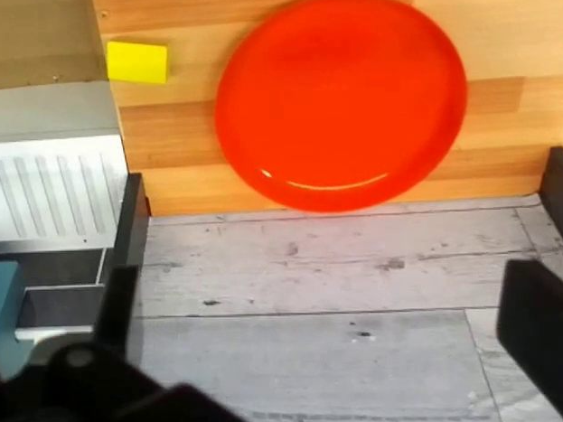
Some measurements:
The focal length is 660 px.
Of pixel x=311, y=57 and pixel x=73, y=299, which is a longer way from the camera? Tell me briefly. Pixel x=73, y=299, by depth.
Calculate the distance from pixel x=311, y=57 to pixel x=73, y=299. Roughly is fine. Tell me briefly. Around 0.29m, point to point.
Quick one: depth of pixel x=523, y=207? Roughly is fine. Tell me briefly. 0.56m from the camera.
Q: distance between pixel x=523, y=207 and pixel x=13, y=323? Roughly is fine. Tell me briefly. About 0.43m.
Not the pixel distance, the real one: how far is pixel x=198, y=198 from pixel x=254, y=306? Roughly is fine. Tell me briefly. Somewhere around 0.12m.
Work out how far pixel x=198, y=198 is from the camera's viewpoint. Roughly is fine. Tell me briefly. About 0.57m.
